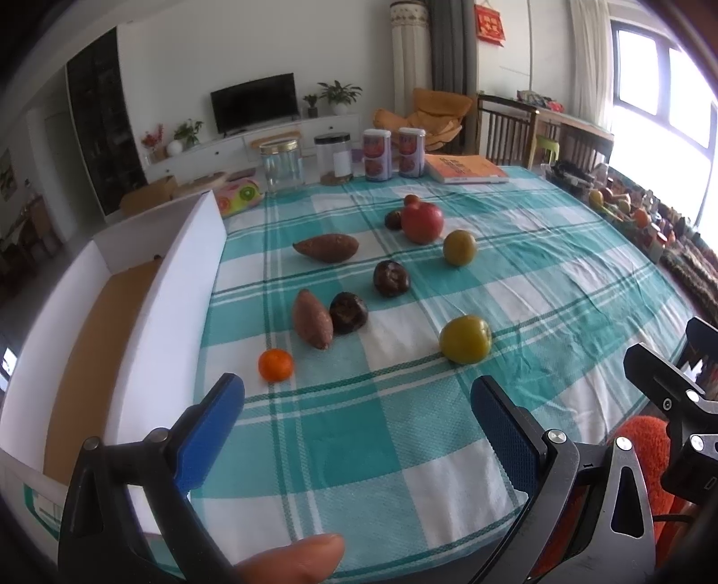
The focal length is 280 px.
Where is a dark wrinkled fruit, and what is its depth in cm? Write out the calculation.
Location: (348, 309)
Edge pixels: (343, 292), (354, 331)
Apparent size = sqrt((354 - 343)^2 + (331 - 292)^2) = 41 px
Real size ≈ 4.3 cm
Depth = focal length * real size / apparent size = 280 * 4.3 / 41 = 29.4 cm
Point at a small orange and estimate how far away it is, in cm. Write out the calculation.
Location: (275, 364)
Edge pixels: (275, 348), (275, 382)
Apparent size = 382 - 348 = 34 px
Real size ≈ 3.2 cm
Depth = focal length * real size / apparent size = 280 * 3.2 / 34 = 26.4 cm
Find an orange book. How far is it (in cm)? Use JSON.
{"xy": [444, 169], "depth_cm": 59.9}
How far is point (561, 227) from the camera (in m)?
0.444
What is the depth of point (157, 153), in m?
2.123
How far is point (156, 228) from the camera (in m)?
0.392
